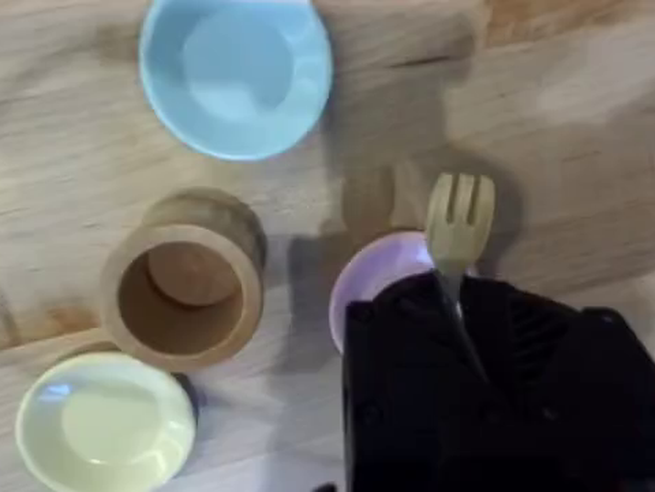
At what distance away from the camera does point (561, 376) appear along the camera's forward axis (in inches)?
5.29

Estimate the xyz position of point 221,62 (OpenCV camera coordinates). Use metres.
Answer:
(-0.045, -0.079, 0.215)

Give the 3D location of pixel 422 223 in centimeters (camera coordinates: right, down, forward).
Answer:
(4.8, -1.1, 24.9)

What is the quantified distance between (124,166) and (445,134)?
0.149 meters

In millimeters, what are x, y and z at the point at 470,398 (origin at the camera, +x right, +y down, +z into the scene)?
(37, 40, 129)

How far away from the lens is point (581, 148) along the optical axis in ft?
0.834

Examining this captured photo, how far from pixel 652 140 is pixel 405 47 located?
14.3 centimetres

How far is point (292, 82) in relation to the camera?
0.719 ft

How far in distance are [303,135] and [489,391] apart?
0.442ft

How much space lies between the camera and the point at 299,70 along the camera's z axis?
0.714 feet

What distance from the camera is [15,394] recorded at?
23.7 centimetres

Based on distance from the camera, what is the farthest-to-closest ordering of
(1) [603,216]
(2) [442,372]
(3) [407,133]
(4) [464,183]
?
1. (1) [603,216]
2. (3) [407,133]
3. (4) [464,183]
4. (2) [442,372]

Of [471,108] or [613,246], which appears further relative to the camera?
[613,246]

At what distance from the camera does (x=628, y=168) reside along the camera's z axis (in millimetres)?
261

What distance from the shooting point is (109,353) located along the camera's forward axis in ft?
0.755

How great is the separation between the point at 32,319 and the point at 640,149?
31.4 cm

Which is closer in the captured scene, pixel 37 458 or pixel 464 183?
pixel 464 183

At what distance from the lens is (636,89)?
25.2cm

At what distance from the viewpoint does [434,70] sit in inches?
9.19

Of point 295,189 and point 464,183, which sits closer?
point 464,183

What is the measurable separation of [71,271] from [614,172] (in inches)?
10.81

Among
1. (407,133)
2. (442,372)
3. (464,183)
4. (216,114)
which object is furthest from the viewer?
(407,133)

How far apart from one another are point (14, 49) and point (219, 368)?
0.541 feet
